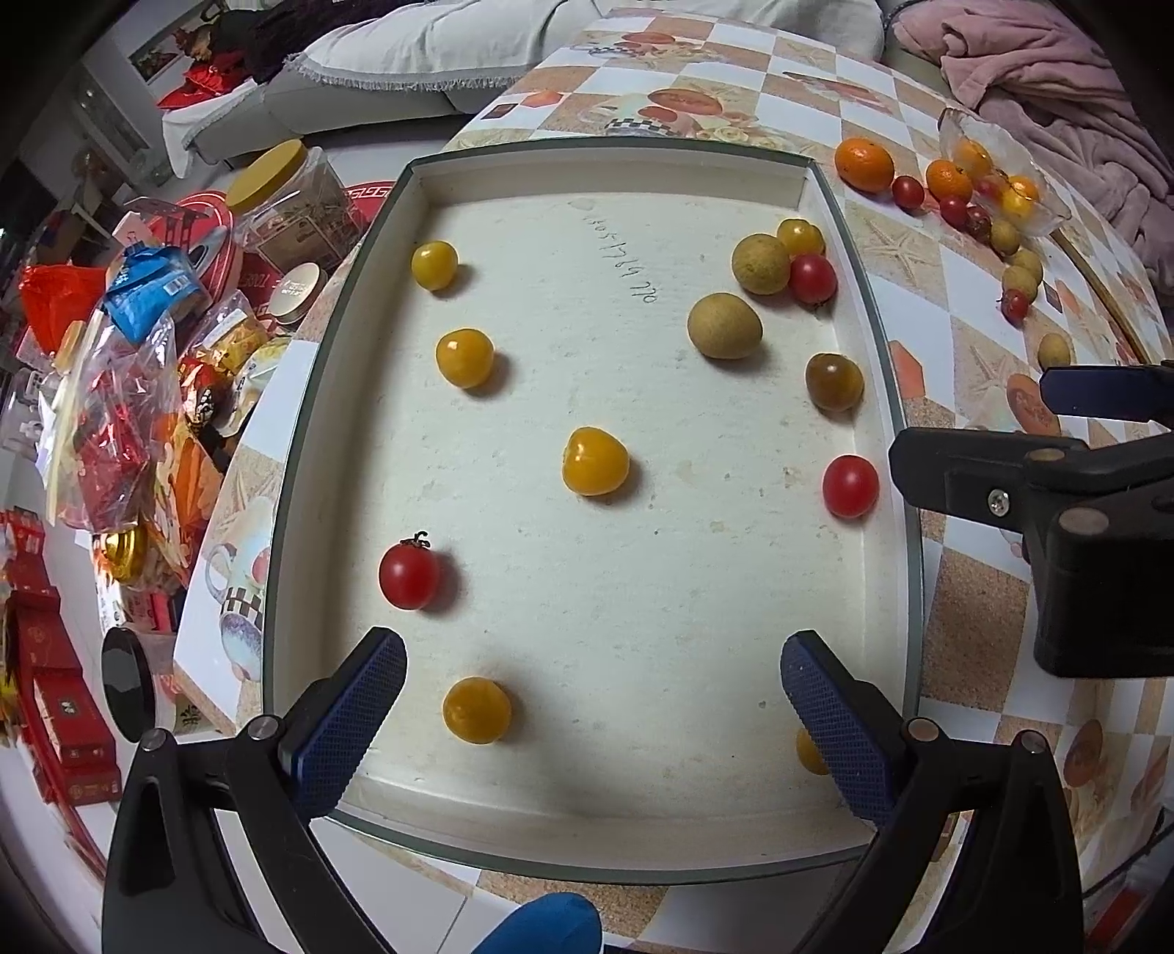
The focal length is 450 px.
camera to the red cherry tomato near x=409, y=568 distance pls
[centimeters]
13.4

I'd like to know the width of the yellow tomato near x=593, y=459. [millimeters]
21

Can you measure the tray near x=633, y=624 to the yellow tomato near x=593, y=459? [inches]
2.2

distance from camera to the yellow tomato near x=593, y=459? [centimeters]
13.9

